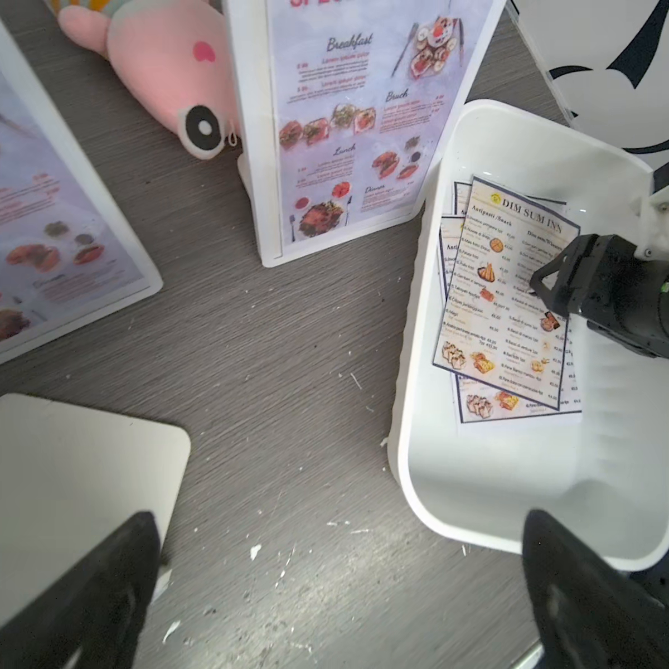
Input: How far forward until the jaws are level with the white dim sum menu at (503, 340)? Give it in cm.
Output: 27.1 centimetres
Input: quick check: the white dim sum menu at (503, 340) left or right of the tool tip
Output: right
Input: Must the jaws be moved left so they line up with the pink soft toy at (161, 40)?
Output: yes
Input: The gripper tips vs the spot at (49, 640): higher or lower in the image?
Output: higher
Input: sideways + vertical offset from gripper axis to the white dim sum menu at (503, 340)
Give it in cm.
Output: right: 17.4 centimetres and down: 10.0 centimetres
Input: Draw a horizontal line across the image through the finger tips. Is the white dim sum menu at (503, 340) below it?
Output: no
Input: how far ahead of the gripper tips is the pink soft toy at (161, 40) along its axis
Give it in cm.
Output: 27.3 centimetres
